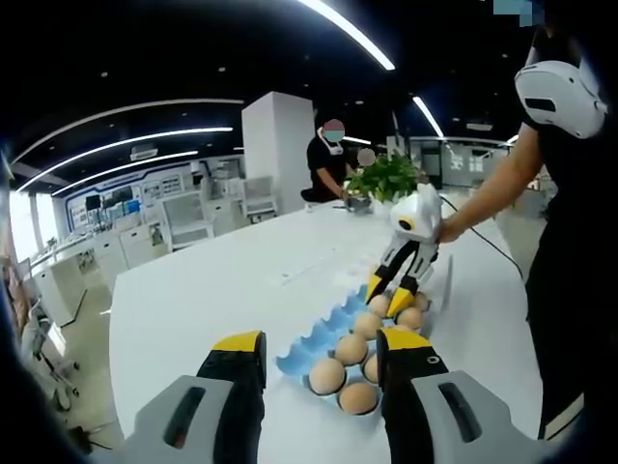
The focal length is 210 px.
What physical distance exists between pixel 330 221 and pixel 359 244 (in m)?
0.323

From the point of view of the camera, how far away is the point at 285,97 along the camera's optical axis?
121.14 inches

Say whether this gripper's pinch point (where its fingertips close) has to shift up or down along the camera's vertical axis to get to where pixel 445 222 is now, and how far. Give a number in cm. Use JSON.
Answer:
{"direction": "up", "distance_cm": 7.4}

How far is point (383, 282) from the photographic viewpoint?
0.312 m

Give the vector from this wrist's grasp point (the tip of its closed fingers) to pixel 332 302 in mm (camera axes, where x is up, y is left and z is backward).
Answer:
(-80, -35, -269)

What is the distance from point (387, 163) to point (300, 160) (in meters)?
2.919

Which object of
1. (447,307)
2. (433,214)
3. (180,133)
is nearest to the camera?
(433,214)

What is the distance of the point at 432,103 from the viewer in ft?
11.004

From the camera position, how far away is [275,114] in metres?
3.046

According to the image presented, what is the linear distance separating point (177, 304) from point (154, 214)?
2470 millimetres

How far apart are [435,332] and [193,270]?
0.664 meters

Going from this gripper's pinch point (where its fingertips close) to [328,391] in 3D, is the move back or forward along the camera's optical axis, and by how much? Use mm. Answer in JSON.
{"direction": "forward", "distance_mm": 52}

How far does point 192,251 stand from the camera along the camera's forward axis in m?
0.729

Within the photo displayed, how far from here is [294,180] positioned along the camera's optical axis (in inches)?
138.71

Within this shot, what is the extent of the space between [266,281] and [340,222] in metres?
0.546

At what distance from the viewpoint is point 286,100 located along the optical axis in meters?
3.100

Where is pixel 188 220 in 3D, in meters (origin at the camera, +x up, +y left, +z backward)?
(0.147, 1.204, -1.665)

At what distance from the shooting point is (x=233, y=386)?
55 millimetres

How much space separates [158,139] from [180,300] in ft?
20.731

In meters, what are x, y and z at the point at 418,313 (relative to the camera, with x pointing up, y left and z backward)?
(-0.110, -0.146, -0.252)

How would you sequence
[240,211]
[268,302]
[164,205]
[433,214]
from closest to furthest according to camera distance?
[433,214] → [268,302] → [164,205] → [240,211]

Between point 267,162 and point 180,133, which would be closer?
point 267,162

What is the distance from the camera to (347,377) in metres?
0.190

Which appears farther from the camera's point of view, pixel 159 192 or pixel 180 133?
pixel 159 192

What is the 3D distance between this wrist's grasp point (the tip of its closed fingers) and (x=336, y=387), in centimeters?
12.8

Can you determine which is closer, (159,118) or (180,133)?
(159,118)

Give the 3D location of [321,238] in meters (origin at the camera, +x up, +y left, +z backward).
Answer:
(-0.007, -0.018, -0.763)
